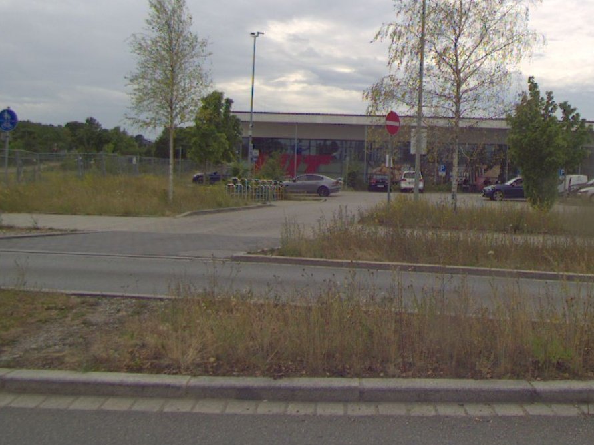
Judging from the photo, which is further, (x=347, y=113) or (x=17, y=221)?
(x=347, y=113)

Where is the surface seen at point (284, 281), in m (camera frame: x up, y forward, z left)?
(-0.69, 8.20, 0.13)

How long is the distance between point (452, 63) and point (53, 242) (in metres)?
10.4

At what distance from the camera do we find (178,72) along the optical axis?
66.8ft

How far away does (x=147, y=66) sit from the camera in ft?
67.8

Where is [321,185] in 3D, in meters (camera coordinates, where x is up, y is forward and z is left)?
(2.35, 42.82, -1.64)

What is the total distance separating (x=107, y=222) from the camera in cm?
1494

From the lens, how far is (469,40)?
16840mm

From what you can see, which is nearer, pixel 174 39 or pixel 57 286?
pixel 57 286

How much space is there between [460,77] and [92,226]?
1037cm

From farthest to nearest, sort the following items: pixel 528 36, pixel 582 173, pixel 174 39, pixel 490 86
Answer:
1. pixel 582 173
2. pixel 174 39
3. pixel 528 36
4. pixel 490 86

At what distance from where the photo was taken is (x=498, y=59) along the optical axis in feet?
57.0

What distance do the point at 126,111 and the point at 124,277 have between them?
44.6 ft

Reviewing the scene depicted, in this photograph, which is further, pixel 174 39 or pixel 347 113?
pixel 347 113

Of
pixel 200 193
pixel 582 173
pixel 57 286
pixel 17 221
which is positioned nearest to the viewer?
pixel 57 286

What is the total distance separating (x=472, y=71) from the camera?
1651 cm

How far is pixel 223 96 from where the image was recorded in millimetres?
40377

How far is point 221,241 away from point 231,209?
7.19 metres

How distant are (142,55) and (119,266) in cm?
1329

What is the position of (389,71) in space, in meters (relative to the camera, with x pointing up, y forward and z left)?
(4.03, 17.80, -2.55)

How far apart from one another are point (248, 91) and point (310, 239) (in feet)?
113

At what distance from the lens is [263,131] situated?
64805mm

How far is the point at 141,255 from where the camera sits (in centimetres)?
1068
